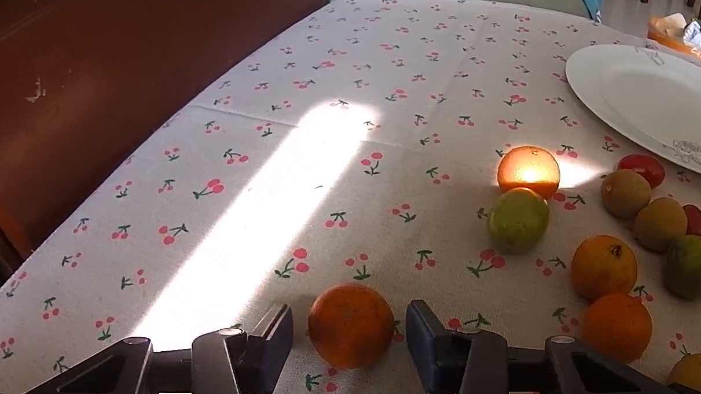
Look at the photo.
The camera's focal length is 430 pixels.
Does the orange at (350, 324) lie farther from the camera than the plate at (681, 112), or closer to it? Closer
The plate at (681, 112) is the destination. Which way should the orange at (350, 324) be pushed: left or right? Right
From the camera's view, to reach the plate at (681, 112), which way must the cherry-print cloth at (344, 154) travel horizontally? Right
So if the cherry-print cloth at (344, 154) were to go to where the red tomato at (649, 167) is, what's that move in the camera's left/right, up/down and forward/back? Right 18 centimeters, down 1 centimeter and back 4 centimeters
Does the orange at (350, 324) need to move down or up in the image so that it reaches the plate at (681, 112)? Up
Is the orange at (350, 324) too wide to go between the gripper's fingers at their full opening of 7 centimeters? No
